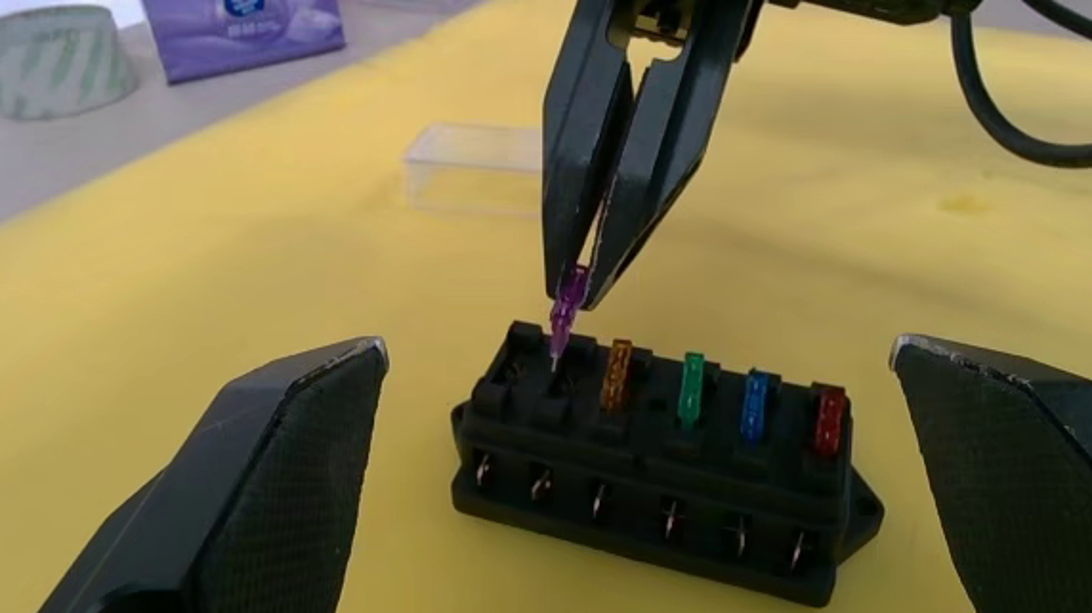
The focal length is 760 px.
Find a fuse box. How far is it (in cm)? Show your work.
Position in the image: (655, 465)
Edge pixels: (467, 400), (883, 513)
Span in the image = sqrt((883 - 467)^2 + (513 - 400)^2) = 431 px
Actual span ≈ 10.4 cm
Distance = focal length * actual span / span in the image = 760 * 10.4 / 431 = 18.3 cm
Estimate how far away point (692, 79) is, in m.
0.155
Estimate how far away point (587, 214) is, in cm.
16.6
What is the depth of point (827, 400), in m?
0.173
